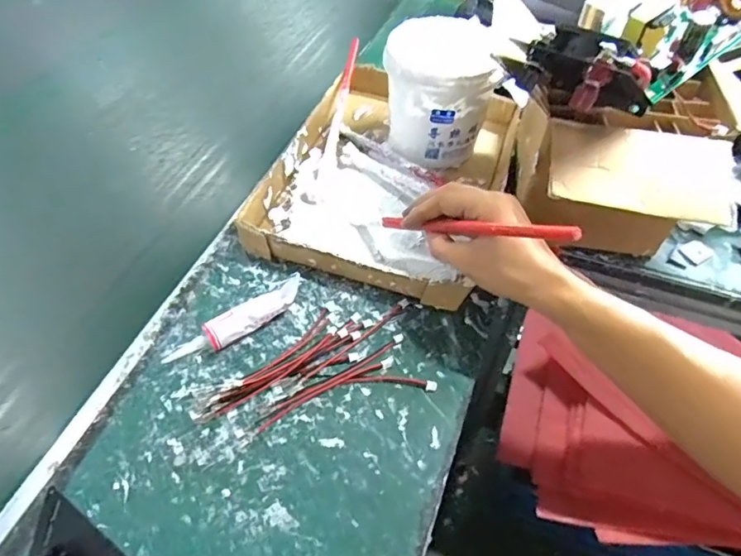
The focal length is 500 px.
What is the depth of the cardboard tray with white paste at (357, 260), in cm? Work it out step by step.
Endpoints: (235, 219), (472, 287)
True span ~ 27.4 cm
Apparent span = sqrt((472 - 235)**2 + (287 - 219)**2) = 247 px
Distance = focal length * true span / apparent span = 500 * 27.4 / 247 = 55.5 cm
